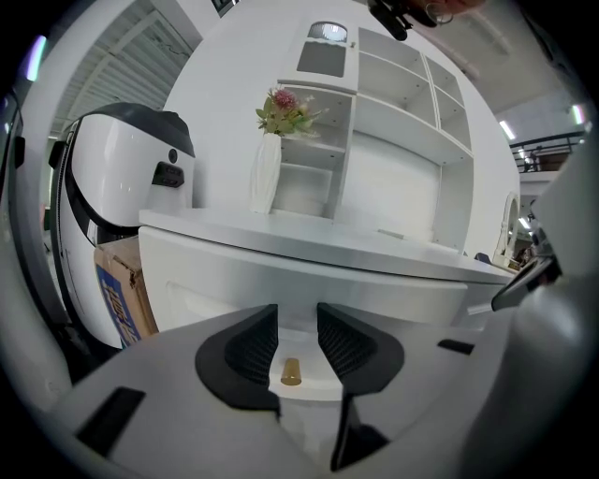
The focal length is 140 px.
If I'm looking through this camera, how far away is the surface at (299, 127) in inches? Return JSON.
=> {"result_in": 13.5}
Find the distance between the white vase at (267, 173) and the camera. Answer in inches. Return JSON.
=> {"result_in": 12.9}
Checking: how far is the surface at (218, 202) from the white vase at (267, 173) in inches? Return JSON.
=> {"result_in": 19.5}
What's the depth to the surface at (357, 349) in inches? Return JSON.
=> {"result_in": 2.4}
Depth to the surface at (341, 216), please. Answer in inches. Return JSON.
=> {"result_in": 26.8}
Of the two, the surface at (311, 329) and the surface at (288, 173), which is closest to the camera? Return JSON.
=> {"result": "surface at (311, 329)"}
